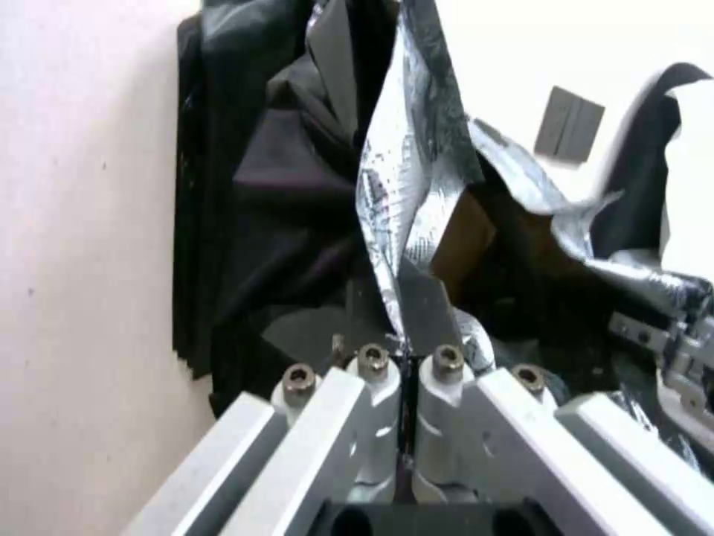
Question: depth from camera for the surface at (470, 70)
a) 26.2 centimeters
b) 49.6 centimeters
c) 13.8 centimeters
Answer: b

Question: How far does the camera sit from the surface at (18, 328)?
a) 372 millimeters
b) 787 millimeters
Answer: a

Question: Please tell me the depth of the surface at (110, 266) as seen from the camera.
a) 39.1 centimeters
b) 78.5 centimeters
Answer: a

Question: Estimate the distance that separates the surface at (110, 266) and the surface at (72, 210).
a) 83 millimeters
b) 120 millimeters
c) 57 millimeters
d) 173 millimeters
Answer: c

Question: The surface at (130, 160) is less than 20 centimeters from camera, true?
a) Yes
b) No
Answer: b

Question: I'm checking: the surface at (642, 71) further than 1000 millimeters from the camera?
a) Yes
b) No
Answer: b

